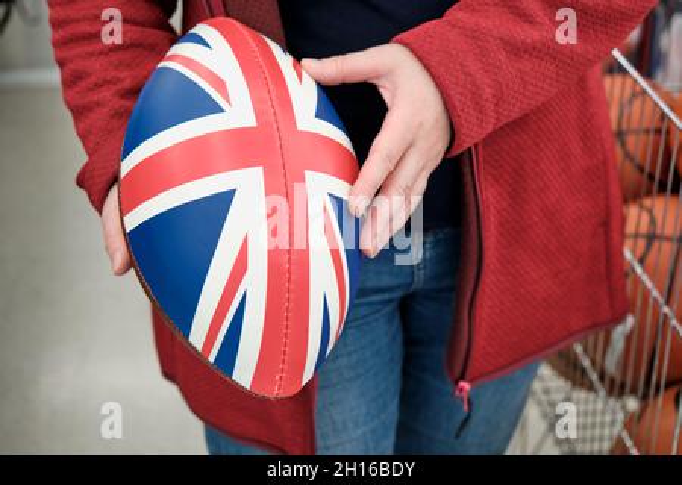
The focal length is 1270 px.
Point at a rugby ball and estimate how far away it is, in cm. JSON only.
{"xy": [241, 206], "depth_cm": 86.2}
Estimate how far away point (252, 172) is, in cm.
86.8
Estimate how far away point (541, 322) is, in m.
1.16
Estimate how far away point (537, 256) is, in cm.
112.0
